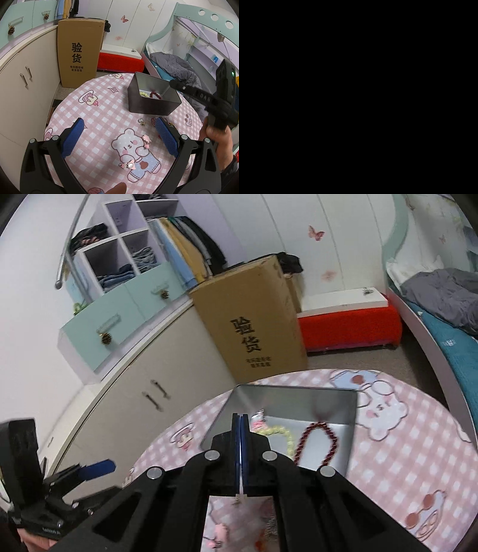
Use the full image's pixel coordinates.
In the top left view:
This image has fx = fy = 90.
Tell me the distance between the camera and the bed at <172, 67>. approx. 44.4 inches
Tell me the distance between the camera and the red bench at <119, 61>. approx. 50.7 inches
Tell me the distance between the camera and the pink checked table at <104, 108>. approx. 9.2 inches
Tell me the distance between the camera and the grey tin at <149, 105>. approx. 8.7 inches
